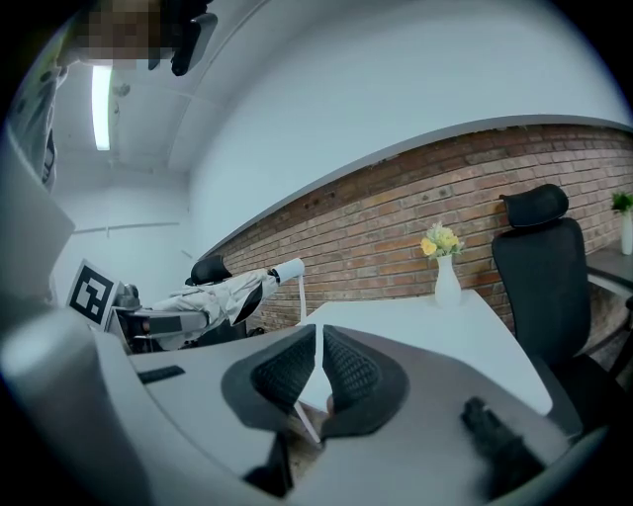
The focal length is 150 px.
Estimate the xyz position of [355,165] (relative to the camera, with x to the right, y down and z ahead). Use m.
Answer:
(0.181, -0.419, 0.647)

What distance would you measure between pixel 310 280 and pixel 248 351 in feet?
3.125

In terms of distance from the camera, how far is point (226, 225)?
135.6 centimetres

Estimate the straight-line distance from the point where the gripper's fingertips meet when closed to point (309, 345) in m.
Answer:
0.017

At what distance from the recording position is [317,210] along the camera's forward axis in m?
0.907

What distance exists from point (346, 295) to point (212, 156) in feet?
7.407

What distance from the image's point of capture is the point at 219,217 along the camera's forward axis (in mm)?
1447

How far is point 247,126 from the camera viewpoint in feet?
3.402

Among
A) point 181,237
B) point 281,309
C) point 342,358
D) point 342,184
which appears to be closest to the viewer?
point 342,358

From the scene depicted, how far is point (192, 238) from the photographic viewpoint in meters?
2.248

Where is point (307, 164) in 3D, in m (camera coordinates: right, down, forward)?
(-0.058, -0.484, 0.748)

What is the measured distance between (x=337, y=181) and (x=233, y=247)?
1.367m

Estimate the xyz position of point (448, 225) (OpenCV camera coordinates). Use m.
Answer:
(0.584, -0.121, 0.538)

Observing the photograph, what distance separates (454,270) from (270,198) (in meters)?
1.110

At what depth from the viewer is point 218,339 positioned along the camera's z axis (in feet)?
2.732

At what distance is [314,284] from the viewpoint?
3.253ft

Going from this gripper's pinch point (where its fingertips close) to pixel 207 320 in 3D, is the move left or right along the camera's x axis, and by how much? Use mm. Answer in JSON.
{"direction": "left", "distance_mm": 150}

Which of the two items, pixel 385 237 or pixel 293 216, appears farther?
pixel 293 216

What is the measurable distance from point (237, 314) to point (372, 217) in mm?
719

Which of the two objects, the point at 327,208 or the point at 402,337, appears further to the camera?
the point at 327,208

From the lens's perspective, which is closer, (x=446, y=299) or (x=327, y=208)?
(x=446, y=299)

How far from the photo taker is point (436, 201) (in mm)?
554

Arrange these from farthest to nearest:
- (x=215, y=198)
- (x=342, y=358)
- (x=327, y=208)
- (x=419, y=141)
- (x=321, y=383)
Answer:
1. (x=215, y=198)
2. (x=327, y=208)
3. (x=419, y=141)
4. (x=321, y=383)
5. (x=342, y=358)

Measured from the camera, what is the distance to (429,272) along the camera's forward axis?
23.85 inches

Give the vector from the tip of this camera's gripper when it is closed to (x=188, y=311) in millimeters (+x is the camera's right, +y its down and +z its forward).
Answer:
(-168, 27, 51)

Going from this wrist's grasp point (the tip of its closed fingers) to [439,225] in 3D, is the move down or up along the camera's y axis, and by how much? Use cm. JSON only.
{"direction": "up", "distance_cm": 15.2}

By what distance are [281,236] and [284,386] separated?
43.21 inches
